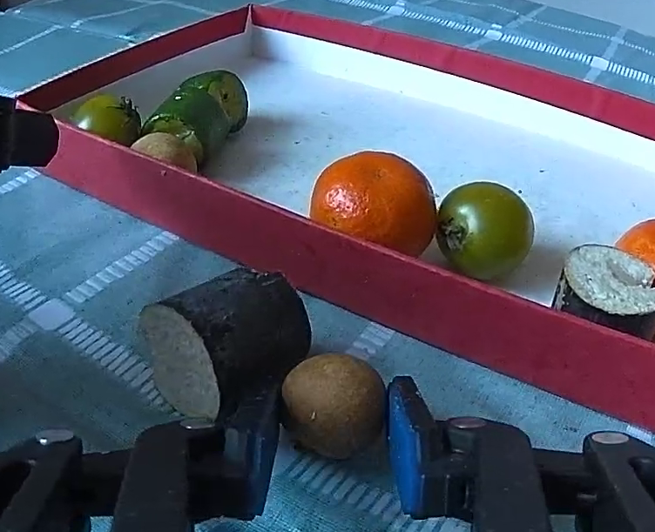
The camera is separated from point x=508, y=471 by 3.2 inches.
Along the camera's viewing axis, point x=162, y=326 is 6.3 inches out.
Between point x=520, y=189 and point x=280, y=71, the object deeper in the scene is point x=280, y=71.
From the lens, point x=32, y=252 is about 8.8 inches away.
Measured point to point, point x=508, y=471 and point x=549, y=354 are 3.9 inches apart.
